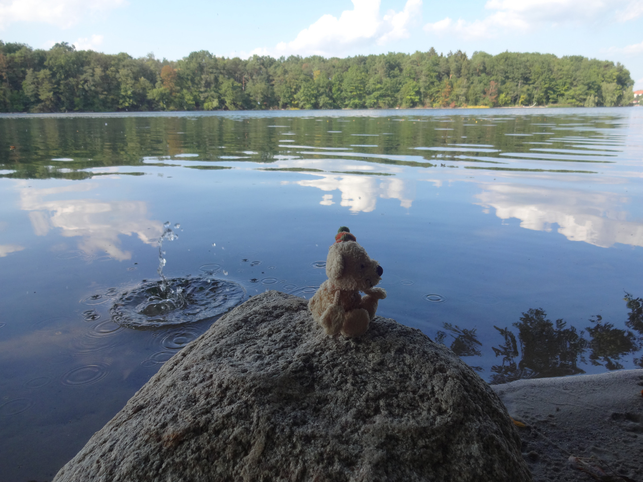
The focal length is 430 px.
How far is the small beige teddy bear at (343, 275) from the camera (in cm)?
37.0
